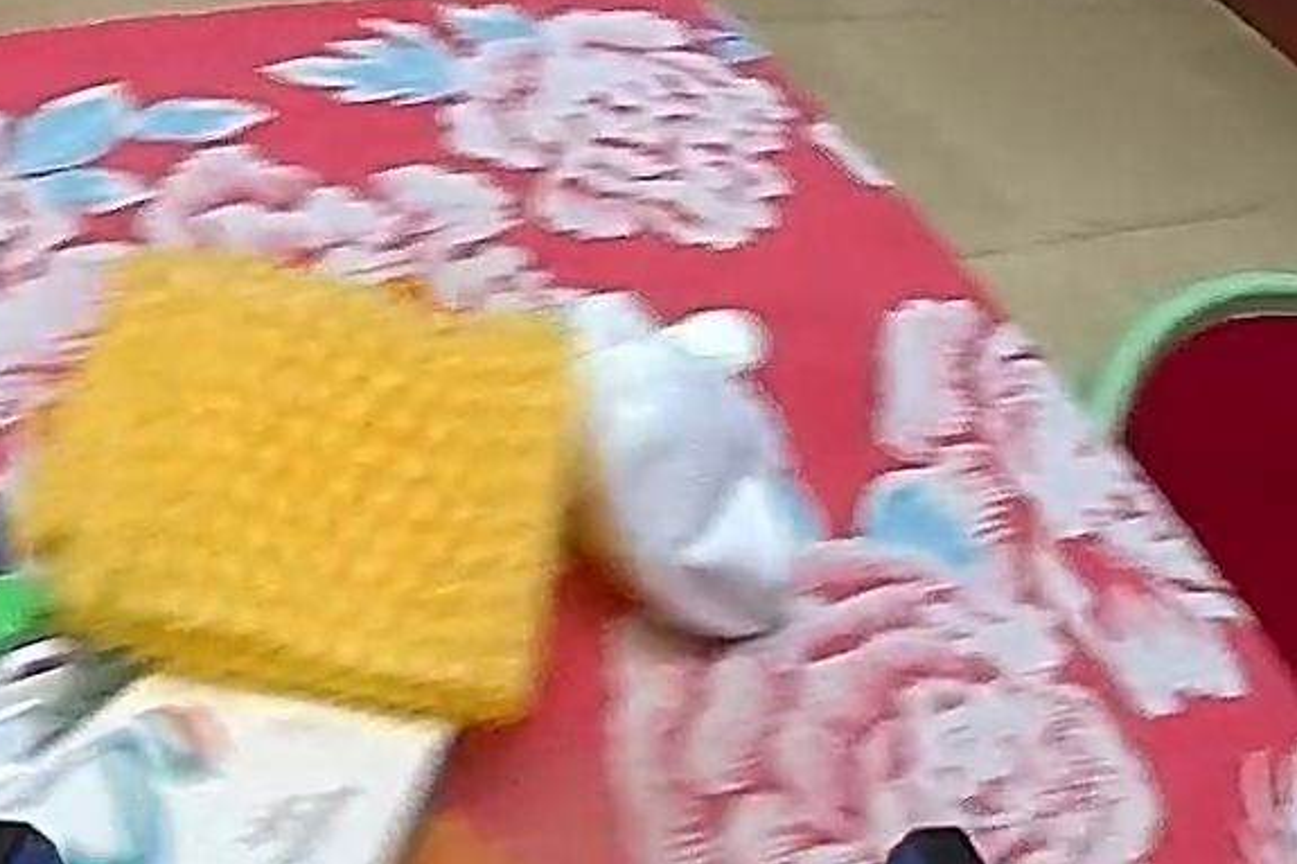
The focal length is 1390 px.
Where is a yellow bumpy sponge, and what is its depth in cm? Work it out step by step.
Pixel: (285, 481)
Edges: (42, 429), (562, 533)
Apparent size = sqrt((562 - 42)^2 + (533 - 429)^2) = 530 px
True size ≈ 9.1 cm
Depth = focal length * true size / apparent size = 1390 * 9.1 / 530 = 23.9 cm
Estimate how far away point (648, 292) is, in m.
0.350
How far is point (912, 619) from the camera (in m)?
0.282
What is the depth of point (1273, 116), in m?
1.773
